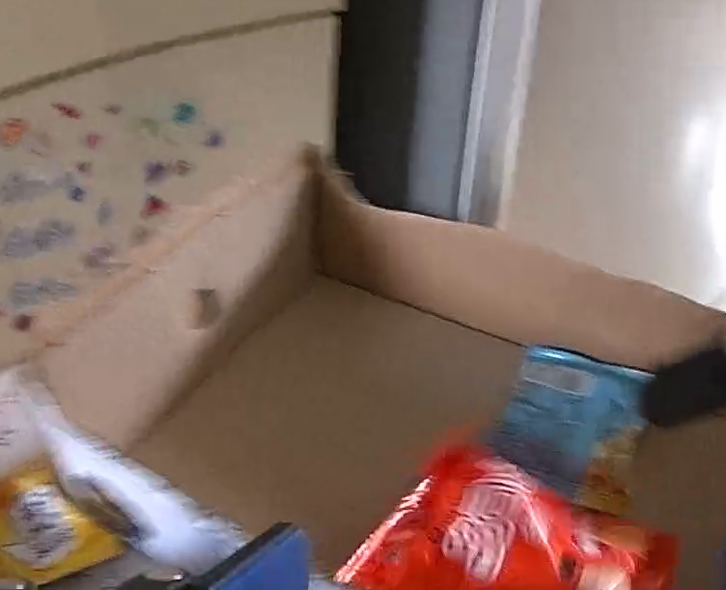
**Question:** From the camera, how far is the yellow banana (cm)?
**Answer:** Not in view.

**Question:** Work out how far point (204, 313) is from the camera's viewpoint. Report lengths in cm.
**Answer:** 33.1

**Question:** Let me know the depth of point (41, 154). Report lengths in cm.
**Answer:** 34.4

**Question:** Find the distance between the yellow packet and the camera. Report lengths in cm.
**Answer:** 27.3

